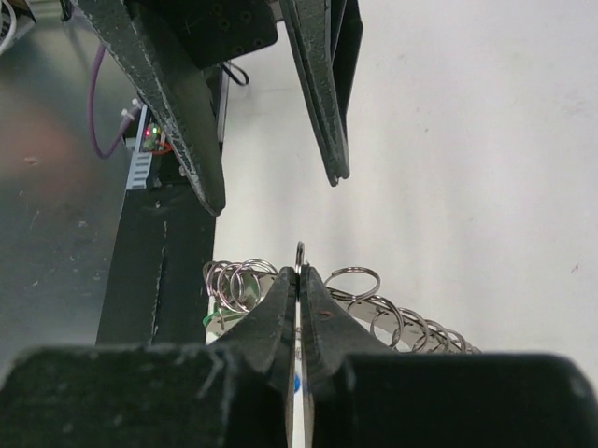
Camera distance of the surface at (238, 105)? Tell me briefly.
The depth of the surface at (238, 105) is 0.578 meters.
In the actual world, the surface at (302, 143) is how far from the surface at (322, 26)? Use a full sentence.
The surface at (302, 143) and the surface at (322, 26) are 0.386 meters apart.
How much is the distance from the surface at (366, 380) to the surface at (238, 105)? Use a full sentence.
The real-world distance between the surface at (366, 380) and the surface at (238, 105) is approximately 0.583 meters.
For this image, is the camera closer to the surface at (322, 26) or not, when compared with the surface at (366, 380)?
no
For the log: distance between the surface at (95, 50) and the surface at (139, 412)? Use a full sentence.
As the crow flies, the surface at (95, 50) to the surface at (139, 412) is 0.766 meters.
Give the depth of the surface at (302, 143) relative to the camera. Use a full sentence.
Seen from the camera, the surface at (302, 143) lies at a depth of 0.540 meters.
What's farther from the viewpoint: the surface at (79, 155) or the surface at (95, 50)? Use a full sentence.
Of the surface at (79, 155) and the surface at (95, 50), the one with the larger depth is the surface at (95, 50).
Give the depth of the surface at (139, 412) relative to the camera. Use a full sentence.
Measured from the camera, the surface at (139, 412) is 0.030 meters away.
